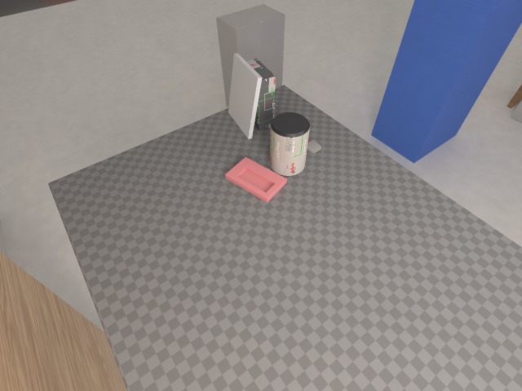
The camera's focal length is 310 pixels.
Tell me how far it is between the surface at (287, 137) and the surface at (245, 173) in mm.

129 mm.

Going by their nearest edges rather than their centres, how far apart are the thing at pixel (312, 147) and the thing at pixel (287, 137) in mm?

28 mm.

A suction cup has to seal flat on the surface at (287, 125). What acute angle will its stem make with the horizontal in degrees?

90 deg.

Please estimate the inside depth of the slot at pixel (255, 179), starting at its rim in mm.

7 mm.

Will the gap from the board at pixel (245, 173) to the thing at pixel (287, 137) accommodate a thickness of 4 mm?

Yes.

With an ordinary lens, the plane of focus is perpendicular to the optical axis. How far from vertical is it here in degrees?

50 deg.

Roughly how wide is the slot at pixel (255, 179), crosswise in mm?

31 mm.

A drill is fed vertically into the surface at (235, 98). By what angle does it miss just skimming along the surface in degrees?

11 deg.

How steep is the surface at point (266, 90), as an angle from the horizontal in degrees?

90 deg.

